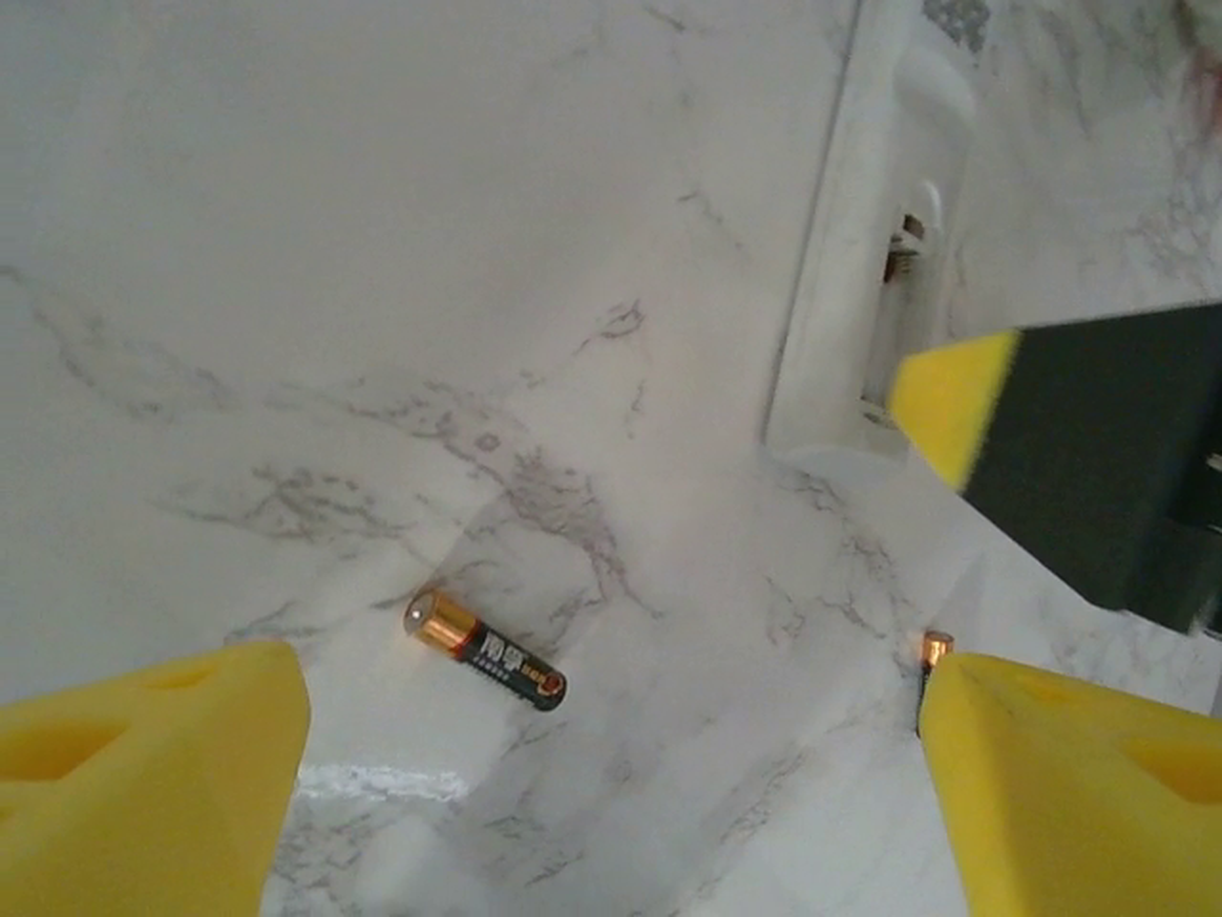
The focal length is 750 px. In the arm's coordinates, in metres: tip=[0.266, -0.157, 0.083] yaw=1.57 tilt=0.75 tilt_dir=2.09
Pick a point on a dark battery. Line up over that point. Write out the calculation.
Dark battery: pixel (482, 648)
Going straight down, the gripper lands at: (391, 551)
Gap right in the picture ≈ 0.015 m
Gap up in the picture ≈ -0.022 m
Picture right, in the arm's axes = (cos(yaw), sin(yaw)) = (cos(1.57), sin(1.57)) = (0.001, 1.000)
Picture up, in the arm's axes = (-sin(yaw), cos(yaw)) = (-1.000, 0.001)
Move = gap right × picture right + gap up × picture up = 0.015 × (0.001, 1.000) + (-0.022) × (-1.000, 0.001) = (0.022, 0.015) m
Target = tip + move = (0.266, -0.157) + (0.022, 0.015) = (0.288, -0.142) m
Distance to move = √(0.022² + 0.015²) = 0.027 m
Lined up to begin with (within 0.02 m)? 0.027 ≥ 0.02, so no
